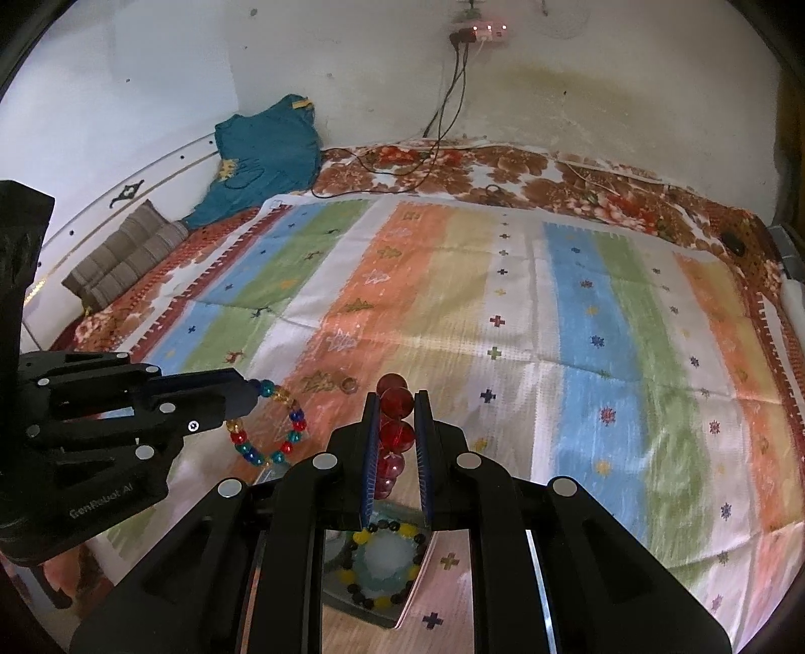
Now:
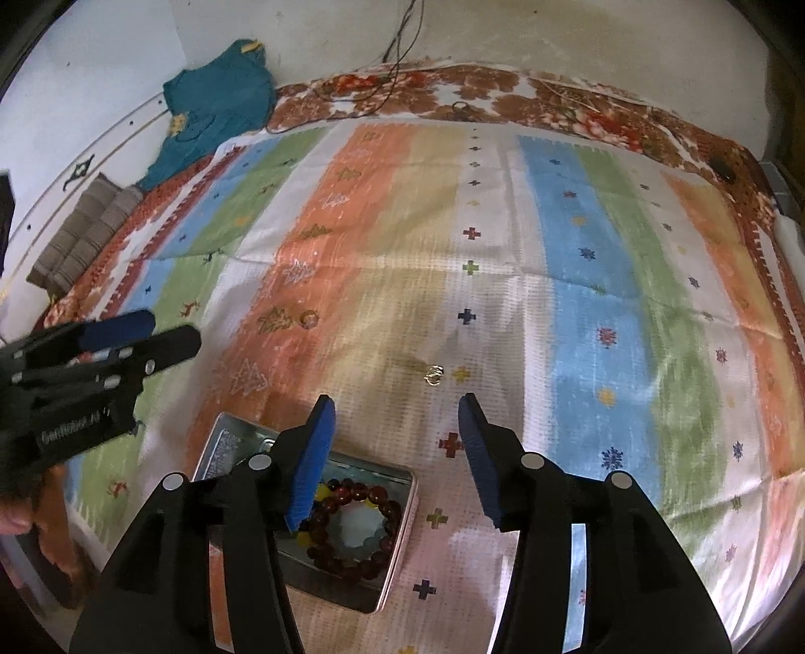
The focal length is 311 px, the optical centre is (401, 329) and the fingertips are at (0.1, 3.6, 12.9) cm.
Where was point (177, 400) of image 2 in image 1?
[219, 439]
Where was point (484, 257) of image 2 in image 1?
[507, 344]
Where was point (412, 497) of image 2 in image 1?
[432, 542]
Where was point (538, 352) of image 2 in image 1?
[546, 429]
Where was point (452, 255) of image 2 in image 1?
[479, 341]
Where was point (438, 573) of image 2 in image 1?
[447, 607]
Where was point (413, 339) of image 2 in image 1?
[440, 413]
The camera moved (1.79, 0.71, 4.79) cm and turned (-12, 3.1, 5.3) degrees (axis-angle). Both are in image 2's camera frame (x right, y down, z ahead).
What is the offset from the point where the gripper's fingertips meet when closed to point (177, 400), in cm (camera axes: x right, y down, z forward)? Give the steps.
Match in image 1: (219, 439)
Lens distortion: too large to triangulate
Estimated depth ~ 25.0 cm
Right of the camera ~ -22.9 cm
Down from the camera ~ 7.3 cm
Offset = (right, down, depth) - fingertips = (-22.9, 7.3, 25.0) - (0.1, 3.6, 12.9) = (-23.0, 3.7, 12.1) cm
Between the fingers? no
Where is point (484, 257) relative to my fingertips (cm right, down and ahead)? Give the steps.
Match in image 1: (507, 344)
Lens distortion: too large to triangulate
Estimated depth ~ 31.0 cm
Right of the camera ~ 8.7 cm
Down from the camera ~ -7.5 cm
Offset = (right, down, depth) - fingertips = (8.7, -7.5, 31.0) - (0.1, 3.6, 12.9) = (8.6, -11.1, 18.1) cm
Between the fingers? no
